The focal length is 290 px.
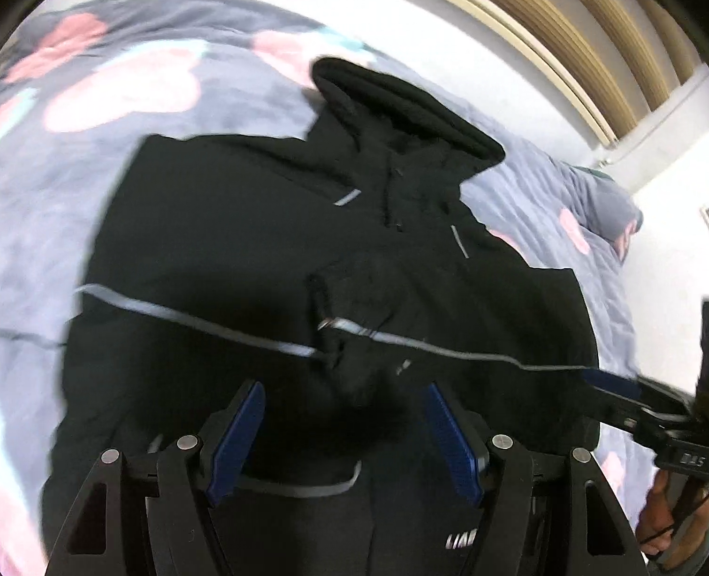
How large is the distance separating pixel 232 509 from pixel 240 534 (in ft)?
0.064

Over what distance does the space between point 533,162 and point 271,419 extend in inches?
29.77

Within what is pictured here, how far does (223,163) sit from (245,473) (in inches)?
9.60

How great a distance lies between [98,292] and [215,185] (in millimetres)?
128

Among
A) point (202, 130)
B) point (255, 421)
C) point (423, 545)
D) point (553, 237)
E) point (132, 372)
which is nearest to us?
point (255, 421)

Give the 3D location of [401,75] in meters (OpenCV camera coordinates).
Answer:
(0.096, -0.425, 0.461)

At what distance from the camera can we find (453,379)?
207 millimetres

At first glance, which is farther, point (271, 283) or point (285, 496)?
point (271, 283)

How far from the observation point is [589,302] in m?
0.483

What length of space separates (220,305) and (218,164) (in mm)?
131

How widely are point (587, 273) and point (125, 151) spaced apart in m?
0.852

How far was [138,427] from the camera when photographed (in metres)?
0.127

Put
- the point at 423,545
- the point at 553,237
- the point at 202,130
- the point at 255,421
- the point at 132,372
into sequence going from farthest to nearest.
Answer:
the point at 553,237 > the point at 202,130 > the point at 423,545 > the point at 132,372 > the point at 255,421

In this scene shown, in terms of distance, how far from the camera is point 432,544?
163 millimetres

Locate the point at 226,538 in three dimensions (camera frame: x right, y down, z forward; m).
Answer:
(-0.080, 0.156, 0.117)

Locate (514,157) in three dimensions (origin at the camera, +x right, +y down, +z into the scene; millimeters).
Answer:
(368, -306, 547)

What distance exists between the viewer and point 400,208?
289 mm

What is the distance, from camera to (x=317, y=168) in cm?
25.9

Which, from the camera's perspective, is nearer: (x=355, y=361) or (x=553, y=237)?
(x=355, y=361)

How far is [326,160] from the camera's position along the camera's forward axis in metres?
0.264

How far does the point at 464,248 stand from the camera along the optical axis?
0.319 metres

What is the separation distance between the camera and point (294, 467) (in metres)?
0.159

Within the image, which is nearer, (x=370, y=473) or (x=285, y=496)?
(x=285, y=496)
